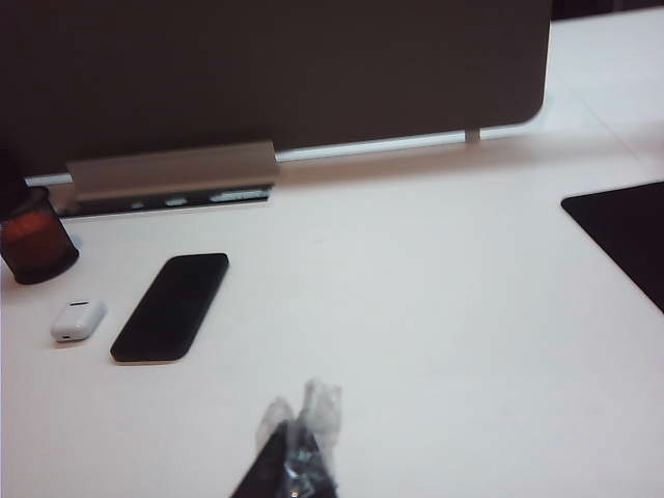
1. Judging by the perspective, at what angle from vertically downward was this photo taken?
56°
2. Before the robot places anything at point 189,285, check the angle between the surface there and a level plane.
1°
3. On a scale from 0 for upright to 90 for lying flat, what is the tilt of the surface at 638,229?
90°
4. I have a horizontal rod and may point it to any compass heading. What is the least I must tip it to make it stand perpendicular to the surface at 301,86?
2°
